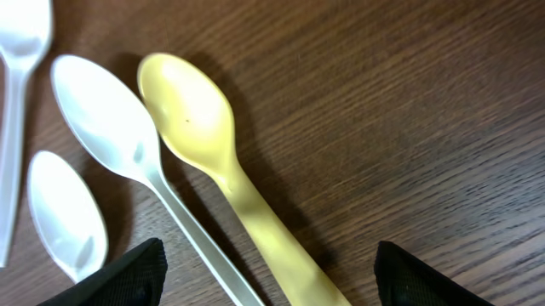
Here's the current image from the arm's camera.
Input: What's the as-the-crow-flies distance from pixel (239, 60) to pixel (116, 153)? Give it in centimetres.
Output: ~7.3 cm
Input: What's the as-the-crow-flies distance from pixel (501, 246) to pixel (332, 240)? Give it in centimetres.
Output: ~6.4 cm
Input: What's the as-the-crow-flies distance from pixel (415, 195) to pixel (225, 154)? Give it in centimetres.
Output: ~8.0 cm
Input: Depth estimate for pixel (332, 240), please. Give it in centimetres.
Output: ~11.6 cm
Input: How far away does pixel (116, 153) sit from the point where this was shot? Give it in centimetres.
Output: ~13.0 cm
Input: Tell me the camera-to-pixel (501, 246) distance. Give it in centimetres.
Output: ~10.5 cm
